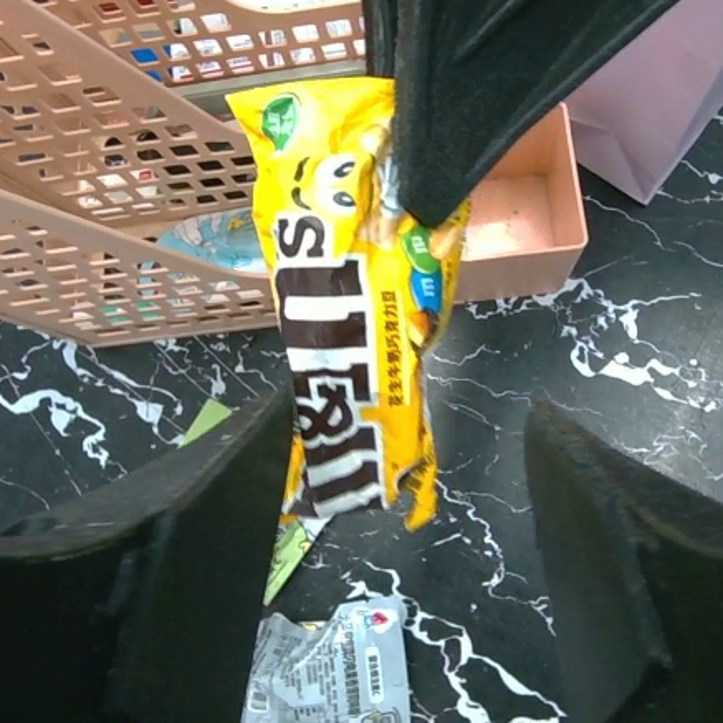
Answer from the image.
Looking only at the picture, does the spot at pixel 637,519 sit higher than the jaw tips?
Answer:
no
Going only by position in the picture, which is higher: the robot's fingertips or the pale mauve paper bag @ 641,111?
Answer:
the pale mauve paper bag @ 641,111
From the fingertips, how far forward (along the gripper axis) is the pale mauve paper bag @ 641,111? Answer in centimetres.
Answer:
23.1 cm
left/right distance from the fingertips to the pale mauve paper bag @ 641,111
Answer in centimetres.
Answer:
12.2 cm to the right
